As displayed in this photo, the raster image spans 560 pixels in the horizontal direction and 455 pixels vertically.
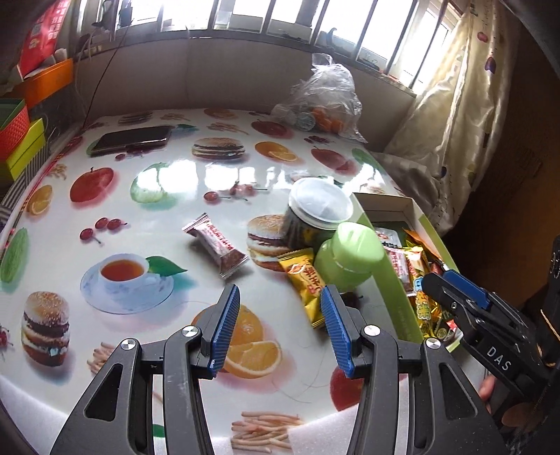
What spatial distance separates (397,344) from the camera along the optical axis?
0.234 ft

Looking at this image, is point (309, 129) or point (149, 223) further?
point (309, 129)

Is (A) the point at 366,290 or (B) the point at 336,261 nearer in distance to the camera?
(B) the point at 336,261

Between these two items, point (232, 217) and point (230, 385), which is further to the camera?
point (232, 217)

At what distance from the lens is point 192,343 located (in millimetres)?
71

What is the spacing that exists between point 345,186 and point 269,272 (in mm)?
225

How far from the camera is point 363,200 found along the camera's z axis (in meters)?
0.293

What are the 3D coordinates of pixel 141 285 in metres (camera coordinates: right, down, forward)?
(-0.130, 0.048, 0.172)

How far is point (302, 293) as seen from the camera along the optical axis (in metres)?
0.199

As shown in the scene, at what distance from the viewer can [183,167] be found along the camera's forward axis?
0.291 metres

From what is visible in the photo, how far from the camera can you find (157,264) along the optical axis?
0.626 feet

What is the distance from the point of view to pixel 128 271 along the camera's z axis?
176 mm

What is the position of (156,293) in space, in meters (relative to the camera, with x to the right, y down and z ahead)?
(-0.113, 0.053, 0.173)

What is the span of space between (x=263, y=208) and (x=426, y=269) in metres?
0.232

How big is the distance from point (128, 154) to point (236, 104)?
335mm

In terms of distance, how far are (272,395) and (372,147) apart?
80.5 cm

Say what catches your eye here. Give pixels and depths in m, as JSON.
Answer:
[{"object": "yellow packet", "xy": [306, 284], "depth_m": 0.197}, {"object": "white lid", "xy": [320, 207], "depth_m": 0.208}, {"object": "green container", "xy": [350, 256], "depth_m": 0.175}, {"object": "fruit-print table", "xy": [168, 182], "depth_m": 0.265}, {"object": "red wrapped bar", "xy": [217, 242], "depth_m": 0.203}]

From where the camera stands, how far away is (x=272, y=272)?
21.8 centimetres
